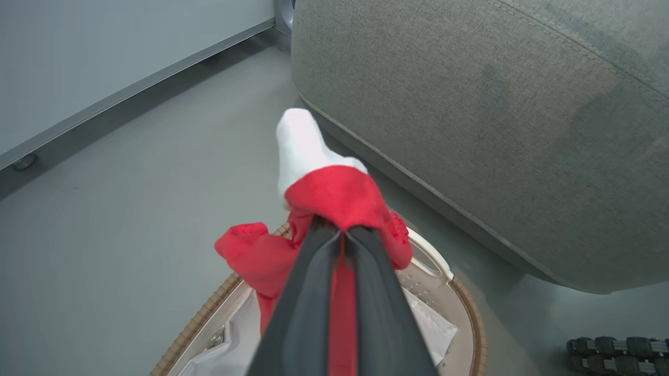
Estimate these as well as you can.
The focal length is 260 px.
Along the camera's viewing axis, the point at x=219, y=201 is 424 millimeters out.
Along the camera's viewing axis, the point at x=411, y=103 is 284 millimeters out.
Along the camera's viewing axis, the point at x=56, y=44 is 315 millimeters out.
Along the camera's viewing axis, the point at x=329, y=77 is 341 millimeters out.
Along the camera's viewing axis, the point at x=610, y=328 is 397 millimeters out.
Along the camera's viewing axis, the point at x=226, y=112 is 523 millimeters out.
